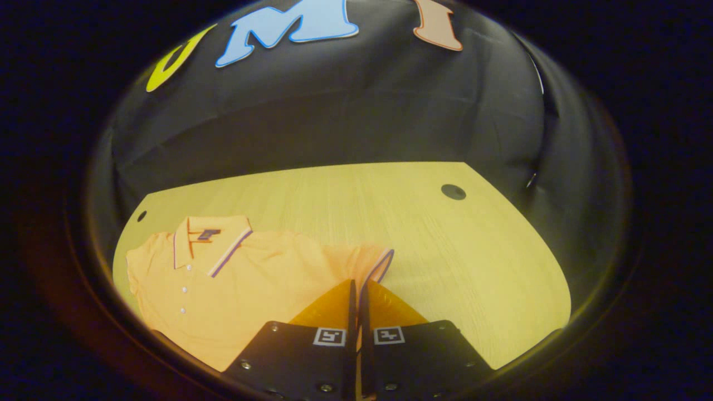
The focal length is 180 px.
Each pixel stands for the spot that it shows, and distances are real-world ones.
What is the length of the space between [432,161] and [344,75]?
32.8 centimetres

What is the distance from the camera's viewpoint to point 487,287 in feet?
0.524

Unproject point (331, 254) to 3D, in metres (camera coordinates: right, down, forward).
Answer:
(-0.032, 0.070, 0.213)

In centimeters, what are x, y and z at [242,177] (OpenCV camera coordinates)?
(-28.6, -7.9, 37.2)

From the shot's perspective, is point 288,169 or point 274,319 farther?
point 288,169

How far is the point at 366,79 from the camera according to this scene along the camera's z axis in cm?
28.2

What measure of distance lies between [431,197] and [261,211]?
0.304 m

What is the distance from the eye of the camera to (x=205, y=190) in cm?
33.2

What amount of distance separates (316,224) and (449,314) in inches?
8.90

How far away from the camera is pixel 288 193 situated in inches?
12.47

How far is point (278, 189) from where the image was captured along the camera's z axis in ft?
1.081

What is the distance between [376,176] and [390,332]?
0.327 metres

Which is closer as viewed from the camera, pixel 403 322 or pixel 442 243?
pixel 403 322

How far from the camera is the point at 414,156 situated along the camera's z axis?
422 millimetres

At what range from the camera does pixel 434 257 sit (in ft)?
0.680

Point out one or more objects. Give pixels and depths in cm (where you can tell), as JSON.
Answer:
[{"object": "wooden table", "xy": [445, 250], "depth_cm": 21.4}, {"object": "orange polo shirt", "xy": [244, 290], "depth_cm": 15.4}, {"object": "sleeve", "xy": [374, 261]}]

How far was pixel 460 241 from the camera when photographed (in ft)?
0.737

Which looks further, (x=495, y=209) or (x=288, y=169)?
(x=288, y=169)
